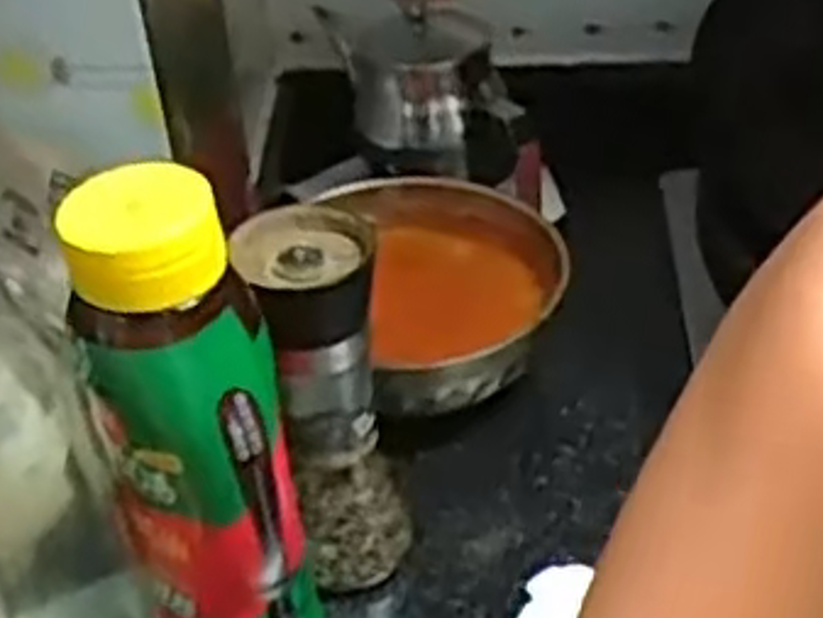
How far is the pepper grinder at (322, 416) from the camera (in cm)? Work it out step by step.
Edge pixels: (285, 203), (386, 583)
Real size ~ 17.7 cm
Apparent size = sqrt((386 - 285)**2 + (583 - 203)**2) = 393 px
Focal length ~ 1400 px
Depth = focal length * real size / apparent size = 1400 * 17.7 / 393 = 63.1 cm
